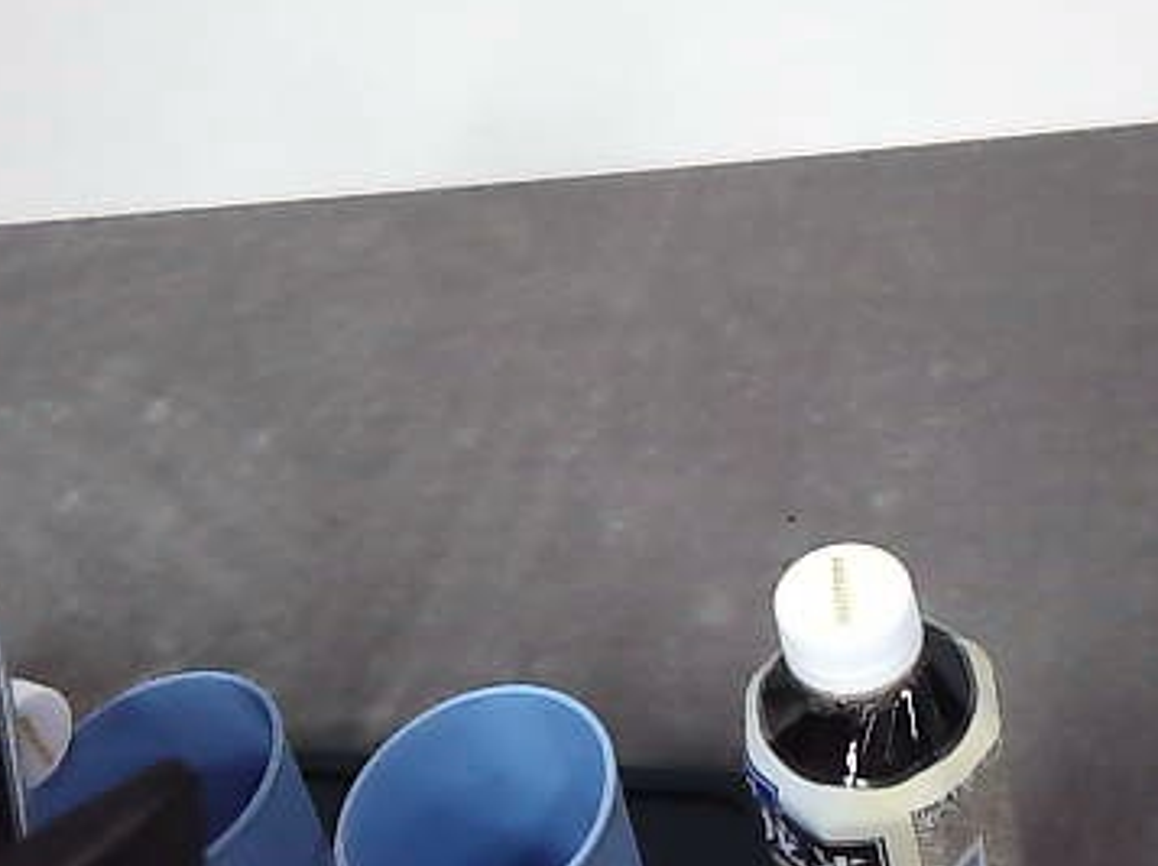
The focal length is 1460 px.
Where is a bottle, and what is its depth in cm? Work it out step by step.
Location: (874, 715)
Opposite edges: (776, 864), (1016, 823)
Apparent size = sqrt((1016 - 776)**2 + (864 - 823)**2) = 243 px
Real size ~ 5.7 cm
Distance = focal length * real size / apparent size = 1460 * 5.7 / 243 = 34.2 cm
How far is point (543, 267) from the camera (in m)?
0.797
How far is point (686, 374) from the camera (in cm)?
70.3
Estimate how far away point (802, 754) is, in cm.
32.2
